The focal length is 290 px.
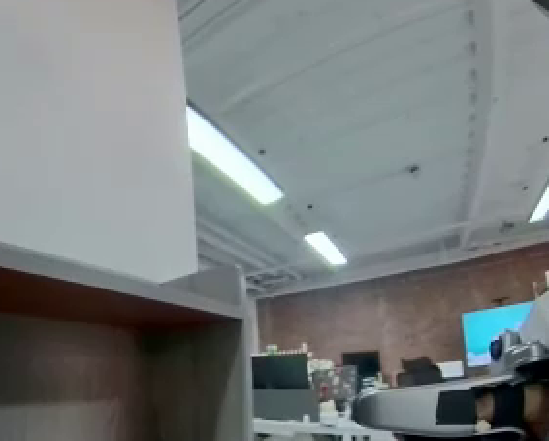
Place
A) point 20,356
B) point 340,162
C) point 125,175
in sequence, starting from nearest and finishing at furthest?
point 20,356
point 125,175
point 340,162

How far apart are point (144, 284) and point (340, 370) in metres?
2.565

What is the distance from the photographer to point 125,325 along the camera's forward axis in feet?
0.890

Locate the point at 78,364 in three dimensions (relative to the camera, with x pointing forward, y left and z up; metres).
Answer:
(0.216, 0.185, -0.136)

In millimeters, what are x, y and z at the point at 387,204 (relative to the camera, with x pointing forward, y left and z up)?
(3824, -1345, 215)

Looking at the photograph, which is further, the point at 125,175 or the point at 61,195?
the point at 125,175

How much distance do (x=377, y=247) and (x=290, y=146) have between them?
2851mm

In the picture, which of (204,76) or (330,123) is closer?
(204,76)

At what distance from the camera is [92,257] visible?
0.921ft

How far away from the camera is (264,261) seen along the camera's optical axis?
452.2 centimetres

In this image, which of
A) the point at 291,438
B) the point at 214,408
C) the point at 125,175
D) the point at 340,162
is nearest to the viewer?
the point at 214,408

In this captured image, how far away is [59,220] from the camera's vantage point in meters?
0.257

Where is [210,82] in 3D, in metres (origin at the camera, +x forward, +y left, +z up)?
(1.923, 0.354, 0.904)

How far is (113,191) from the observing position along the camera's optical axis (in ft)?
1.142

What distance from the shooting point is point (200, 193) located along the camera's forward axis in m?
2.951

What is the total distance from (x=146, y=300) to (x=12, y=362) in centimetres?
14.4

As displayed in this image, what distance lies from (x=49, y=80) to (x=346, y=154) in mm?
2780

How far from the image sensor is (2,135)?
226mm

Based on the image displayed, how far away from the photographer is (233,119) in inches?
88.91

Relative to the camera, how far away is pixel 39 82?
295 mm

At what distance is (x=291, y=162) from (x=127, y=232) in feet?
8.510

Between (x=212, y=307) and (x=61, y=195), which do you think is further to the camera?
(x=61, y=195)

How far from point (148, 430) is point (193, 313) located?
0.180m
